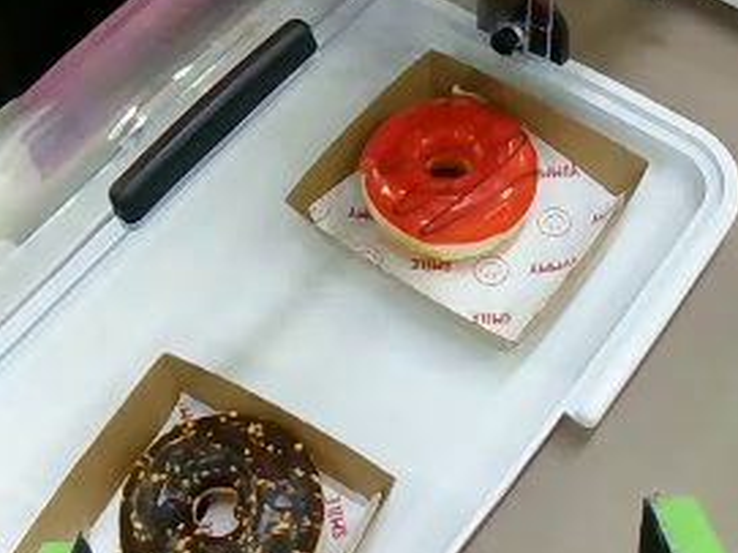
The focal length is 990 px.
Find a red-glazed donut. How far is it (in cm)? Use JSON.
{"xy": [450, 164], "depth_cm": 51.3}
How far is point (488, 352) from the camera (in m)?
0.48
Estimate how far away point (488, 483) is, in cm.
43.7
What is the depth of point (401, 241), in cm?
48.8
